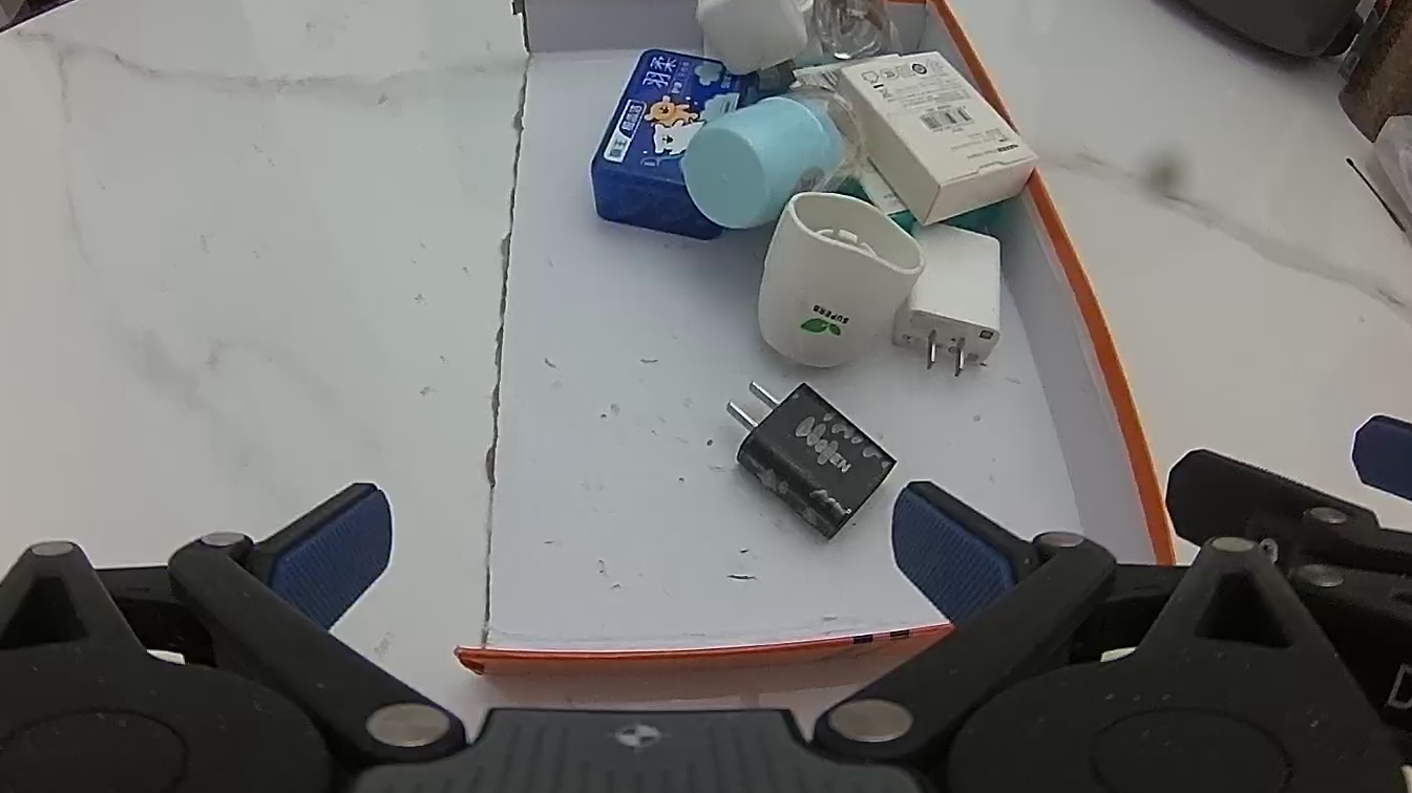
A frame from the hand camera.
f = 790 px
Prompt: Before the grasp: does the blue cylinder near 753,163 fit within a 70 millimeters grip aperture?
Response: yes

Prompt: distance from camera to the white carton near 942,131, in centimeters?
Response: 29.9 centimeters, roughly.

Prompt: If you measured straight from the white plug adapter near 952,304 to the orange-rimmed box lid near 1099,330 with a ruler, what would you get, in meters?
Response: It comes to 0.060 meters.

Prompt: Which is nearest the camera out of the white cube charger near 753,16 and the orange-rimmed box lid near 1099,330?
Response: I'd say the orange-rimmed box lid.

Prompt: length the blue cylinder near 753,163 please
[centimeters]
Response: About 6.3 centimeters.

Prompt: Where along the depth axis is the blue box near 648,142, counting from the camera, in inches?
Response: Roughly 12.9 inches.

